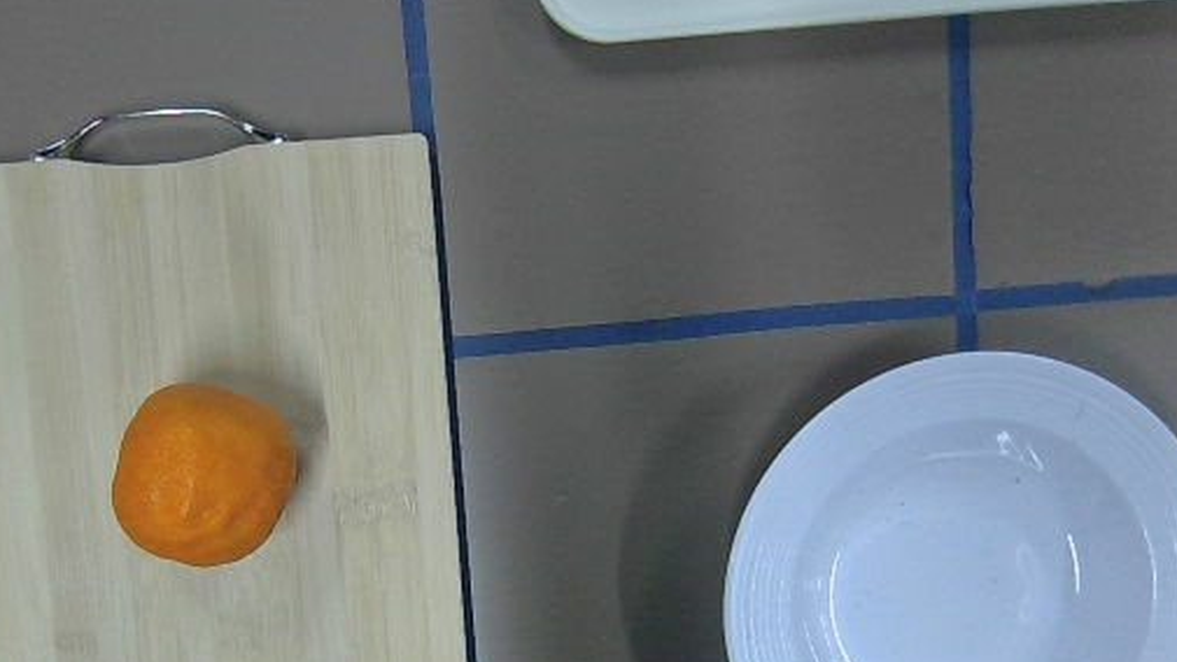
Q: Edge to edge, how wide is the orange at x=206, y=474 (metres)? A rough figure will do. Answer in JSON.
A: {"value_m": 0.07}
